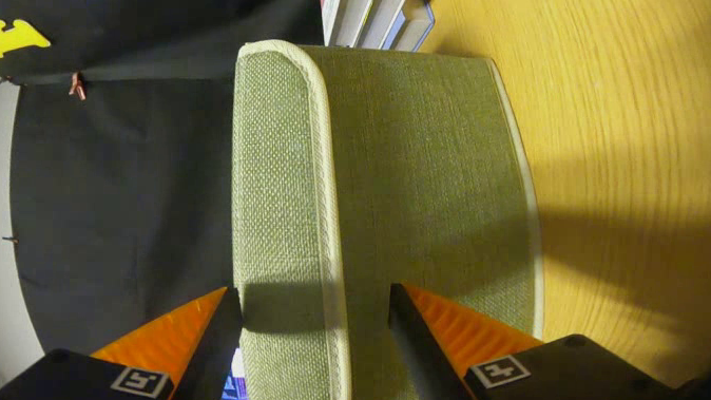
Please tell me the depth of the spot at (241, 18) as seen from the camera. Measure in cm. A rough figure will do. Tell me briefly. -> The spot at (241, 18) sits about 78 cm away.
Please tell me the depth of the spot at (49, 298) as seen from the camera. Measure in cm. A rough figure will do. Tell me briefly. -> The spot at (49, 298) sits about 97 cm away.
Please tell me the depth of the green box at (379, 218) as seen from the camera. Measure in cm. A rough figure will do. Tell me briefly. -> The green box at (379, 218) sits about 18 cm away.
Please tell me the depth of the spot at (162, 198) as seen from the camera. Measure in cm. A rough figure will do. Tell me briefly. -> The spot at (162, 198) sits about 105 cm away.
Please tell me the depth of the spot at (73, 114) as seen from the camera. Measure in cm. A rough figure will do. Tell me briefly. -> The spot at (73, 114) sits about 100 cm away.
Please tell me the depth of the spot at (44, 116) as seen from the camera. Measure in cm. A rough figure will do. Tell me briefly. -> The spot at (44, 116) sits about 97 cm away.
How far does the spot at (139, 158) lie from the point of view of this shot (cm)? A rough figure will do. Tell me briefly. -> I'd say 104 cm.
